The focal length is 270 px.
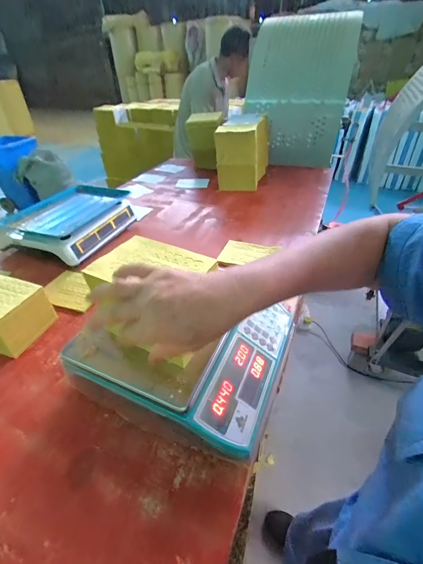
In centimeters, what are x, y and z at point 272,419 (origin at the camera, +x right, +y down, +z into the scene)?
(27.9, 62.5, 125.1)

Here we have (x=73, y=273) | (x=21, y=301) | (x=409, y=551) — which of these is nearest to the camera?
(x=409, y=551)

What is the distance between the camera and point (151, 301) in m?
0.259

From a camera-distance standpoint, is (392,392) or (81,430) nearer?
(81,430)

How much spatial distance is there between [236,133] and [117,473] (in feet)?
3.492

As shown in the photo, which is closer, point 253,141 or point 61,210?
point 61,210

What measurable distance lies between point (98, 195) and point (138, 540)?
88.3 centimetres

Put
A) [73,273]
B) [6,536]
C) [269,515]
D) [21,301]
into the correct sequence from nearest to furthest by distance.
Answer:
[6,536] → [21,301] → [73,273] → [269,515]

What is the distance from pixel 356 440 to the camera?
122.4 cm

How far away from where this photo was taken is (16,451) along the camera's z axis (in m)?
0.414

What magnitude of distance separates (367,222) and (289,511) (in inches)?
46.24

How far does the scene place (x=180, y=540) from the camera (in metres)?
0.334

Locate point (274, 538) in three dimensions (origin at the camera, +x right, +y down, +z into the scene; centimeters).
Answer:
(21.7, 87.9, 94.1)

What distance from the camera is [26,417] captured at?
0.448 meters

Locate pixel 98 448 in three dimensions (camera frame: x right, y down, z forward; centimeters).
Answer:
(-17.1, 25.2, 41.4)

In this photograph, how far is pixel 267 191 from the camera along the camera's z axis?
1.089m

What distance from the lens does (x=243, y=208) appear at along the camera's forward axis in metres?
1.028

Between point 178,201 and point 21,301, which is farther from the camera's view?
point 178,201

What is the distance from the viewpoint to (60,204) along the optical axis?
864 mm

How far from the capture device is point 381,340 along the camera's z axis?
3.979 feet

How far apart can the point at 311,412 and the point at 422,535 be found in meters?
1.226

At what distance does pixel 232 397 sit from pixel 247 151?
935mm

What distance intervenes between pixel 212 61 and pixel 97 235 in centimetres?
120.8
